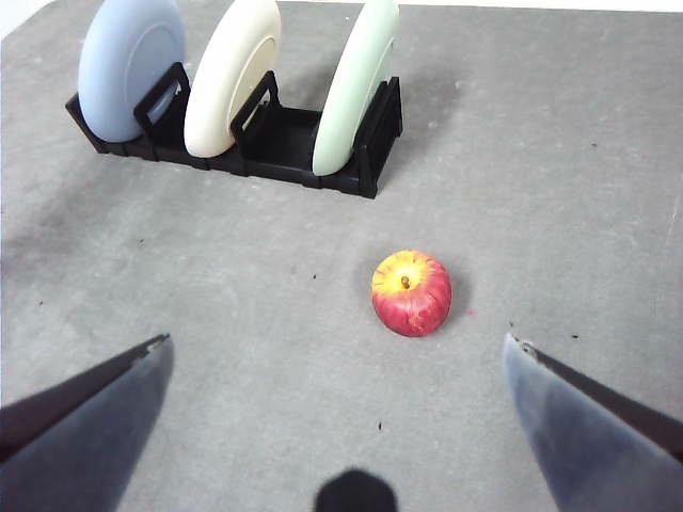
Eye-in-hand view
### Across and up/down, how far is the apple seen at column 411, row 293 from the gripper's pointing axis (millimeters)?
Right 51mm / down 102mm

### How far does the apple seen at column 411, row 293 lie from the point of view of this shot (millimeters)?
Approx. 397mm

